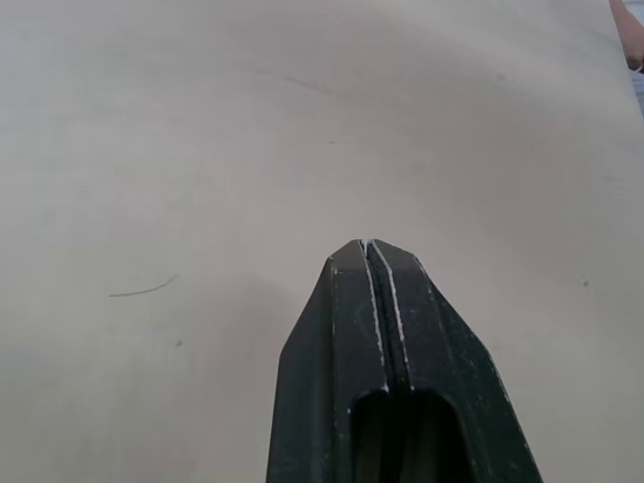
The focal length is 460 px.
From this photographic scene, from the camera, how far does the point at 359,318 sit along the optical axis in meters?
0.07

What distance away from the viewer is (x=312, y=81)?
0.19m

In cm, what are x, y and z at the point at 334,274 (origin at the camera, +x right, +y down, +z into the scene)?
(0.2, 0.5, 7.5)

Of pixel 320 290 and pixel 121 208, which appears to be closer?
pixel 320 290

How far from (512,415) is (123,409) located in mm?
80

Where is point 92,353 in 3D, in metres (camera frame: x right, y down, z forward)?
(-0.052, 0.025, 0.106)

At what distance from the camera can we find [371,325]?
0.07 metres

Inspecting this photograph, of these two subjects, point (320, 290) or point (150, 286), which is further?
point (150, 286)

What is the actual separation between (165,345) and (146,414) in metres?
0.02

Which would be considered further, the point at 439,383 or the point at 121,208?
the point at 121,208

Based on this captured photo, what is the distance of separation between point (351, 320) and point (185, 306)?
0.06 m

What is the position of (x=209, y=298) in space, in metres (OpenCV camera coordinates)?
(-0.029, 0.014, 0.120)

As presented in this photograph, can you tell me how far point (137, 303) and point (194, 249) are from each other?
0.069ft

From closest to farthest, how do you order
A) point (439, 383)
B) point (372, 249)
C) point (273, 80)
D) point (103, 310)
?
1. point (439, 383)
2. point (372, 249)
3. point (103, 310)
4. point (273, 80)

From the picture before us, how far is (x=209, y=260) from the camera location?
126mm

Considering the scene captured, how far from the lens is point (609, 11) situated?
0.36m

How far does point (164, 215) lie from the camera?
132 millimetres

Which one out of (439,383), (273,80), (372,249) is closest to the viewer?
(439,383)

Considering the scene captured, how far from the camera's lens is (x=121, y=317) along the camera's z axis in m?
0.11

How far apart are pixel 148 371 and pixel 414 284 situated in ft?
0.22

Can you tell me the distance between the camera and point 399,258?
0.08 meters

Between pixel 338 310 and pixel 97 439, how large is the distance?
0.06 meters

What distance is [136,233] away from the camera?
12.6 centimetres
